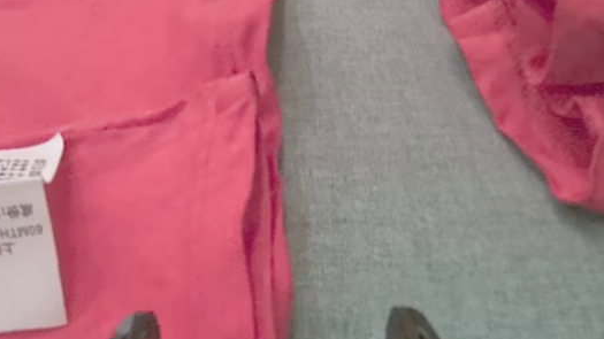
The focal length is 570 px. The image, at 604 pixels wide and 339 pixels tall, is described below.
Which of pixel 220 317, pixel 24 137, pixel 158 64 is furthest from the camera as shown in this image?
pixel 158 64

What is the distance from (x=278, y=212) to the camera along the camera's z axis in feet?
0.450

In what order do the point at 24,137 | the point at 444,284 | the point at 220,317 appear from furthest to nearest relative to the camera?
the point at 24,137 → the point at 444,284 → the point at 220,317

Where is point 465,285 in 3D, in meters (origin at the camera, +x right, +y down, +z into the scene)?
(0.038, 0.027, 0.133)

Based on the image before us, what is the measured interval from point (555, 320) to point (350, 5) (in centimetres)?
14.6

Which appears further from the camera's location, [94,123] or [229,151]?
[94,123]

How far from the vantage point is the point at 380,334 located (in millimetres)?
124

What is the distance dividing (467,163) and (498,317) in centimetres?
5.0

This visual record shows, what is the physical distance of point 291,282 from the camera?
0.439 ft

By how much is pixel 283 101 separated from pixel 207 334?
0.308ft

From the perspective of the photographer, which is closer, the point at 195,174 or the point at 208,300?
the point at 208,300

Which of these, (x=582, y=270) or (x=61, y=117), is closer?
(x=582, y=270)

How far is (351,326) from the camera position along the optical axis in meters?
0.125

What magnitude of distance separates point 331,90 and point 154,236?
8.2 cm

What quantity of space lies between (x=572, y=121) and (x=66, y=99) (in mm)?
148

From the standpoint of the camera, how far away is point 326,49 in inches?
8.14

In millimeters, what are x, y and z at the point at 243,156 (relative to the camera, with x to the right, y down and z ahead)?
(-14, -3, 137)

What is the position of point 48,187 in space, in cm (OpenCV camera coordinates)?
(-5.9, 0.4, 13.1)

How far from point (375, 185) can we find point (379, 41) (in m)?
0.072

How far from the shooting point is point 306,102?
184 mm

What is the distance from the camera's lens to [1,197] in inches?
4.73

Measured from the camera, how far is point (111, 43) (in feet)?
0.658

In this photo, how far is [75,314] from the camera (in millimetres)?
123
